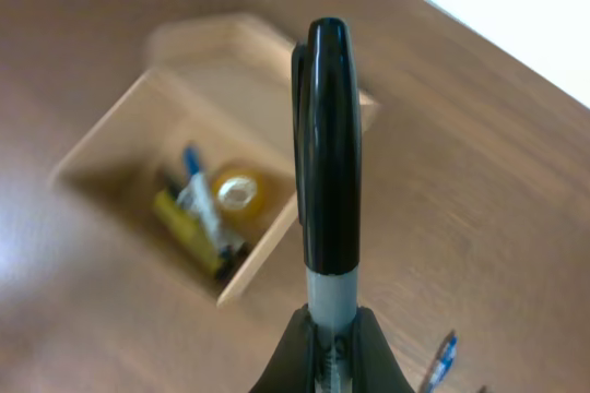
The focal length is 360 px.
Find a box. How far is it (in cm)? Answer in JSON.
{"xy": [209, 97], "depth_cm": 33.8}
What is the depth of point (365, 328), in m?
0.078
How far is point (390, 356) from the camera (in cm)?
6.7
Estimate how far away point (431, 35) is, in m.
0.486
